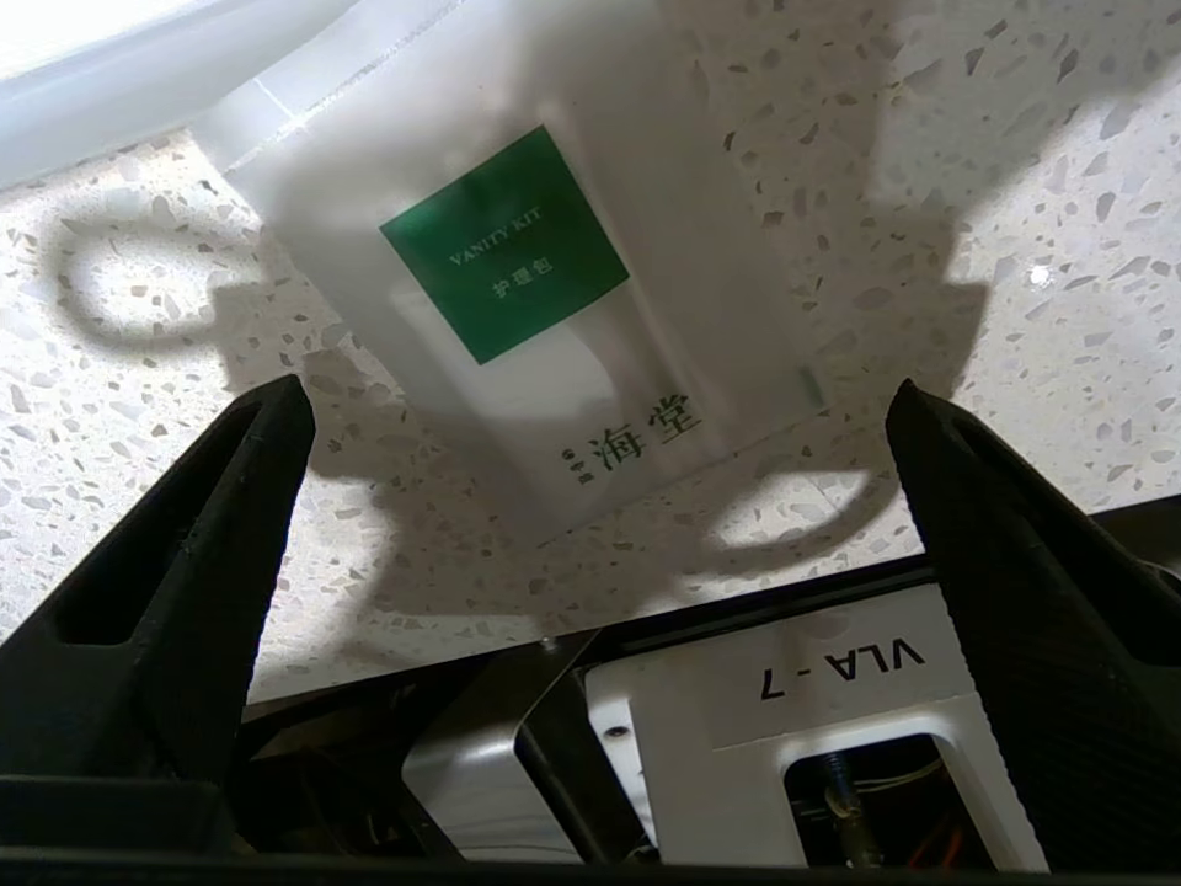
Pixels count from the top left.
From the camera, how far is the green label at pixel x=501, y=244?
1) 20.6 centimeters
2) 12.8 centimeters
2
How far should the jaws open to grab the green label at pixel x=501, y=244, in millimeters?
30 millimeters
